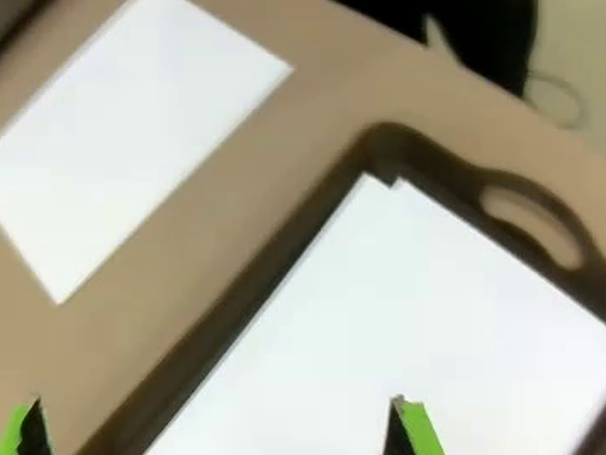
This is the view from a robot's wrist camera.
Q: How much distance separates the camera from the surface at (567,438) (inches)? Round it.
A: That's 15 inches.
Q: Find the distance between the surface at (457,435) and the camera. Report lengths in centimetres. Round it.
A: The surface at (457,435) sits about 39 centimetres away.
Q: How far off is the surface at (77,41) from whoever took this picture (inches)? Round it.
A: I'd say 24 inches.
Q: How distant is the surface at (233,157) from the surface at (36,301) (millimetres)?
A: My estimate is 218 millimetres.
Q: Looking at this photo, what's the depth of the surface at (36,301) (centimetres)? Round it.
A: Roughly 51 centimetres.
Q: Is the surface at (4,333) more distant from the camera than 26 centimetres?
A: Yes.
